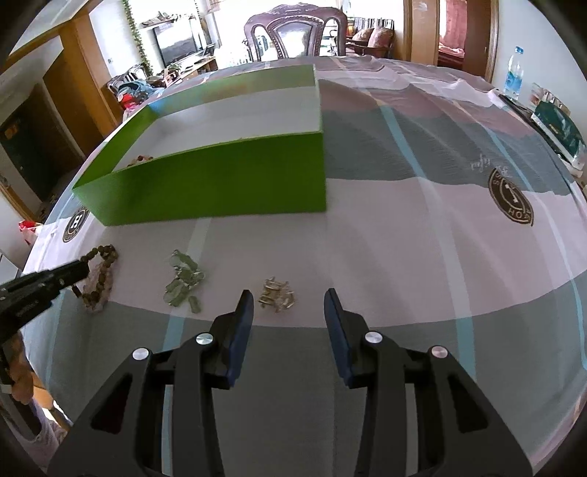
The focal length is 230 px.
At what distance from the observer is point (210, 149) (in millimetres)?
133

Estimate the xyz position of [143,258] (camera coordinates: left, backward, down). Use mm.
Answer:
(142, -184, 19)

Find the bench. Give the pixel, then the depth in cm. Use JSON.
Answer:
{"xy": [366, 256], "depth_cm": 15.6}

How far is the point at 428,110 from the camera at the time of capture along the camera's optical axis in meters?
0.270

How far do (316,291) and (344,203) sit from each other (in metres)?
0.080

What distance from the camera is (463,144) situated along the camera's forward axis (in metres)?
0.216

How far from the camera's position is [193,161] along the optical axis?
0.464 ft

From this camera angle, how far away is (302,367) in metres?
0.120

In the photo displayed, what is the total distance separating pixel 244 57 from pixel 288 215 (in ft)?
16.500

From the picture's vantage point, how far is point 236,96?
0.908ft

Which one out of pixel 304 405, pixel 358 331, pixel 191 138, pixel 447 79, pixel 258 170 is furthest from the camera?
pixel 447 79

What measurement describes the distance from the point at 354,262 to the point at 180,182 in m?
0.145

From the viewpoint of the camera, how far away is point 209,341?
0.235 ft

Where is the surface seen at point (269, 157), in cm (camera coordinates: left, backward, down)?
(1.4, -13.9, -5.2)

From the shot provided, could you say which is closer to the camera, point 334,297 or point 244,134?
point 334,297

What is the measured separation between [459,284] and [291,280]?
0.413ft

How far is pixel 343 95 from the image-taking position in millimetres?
307

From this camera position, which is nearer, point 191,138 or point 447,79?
point 191,138
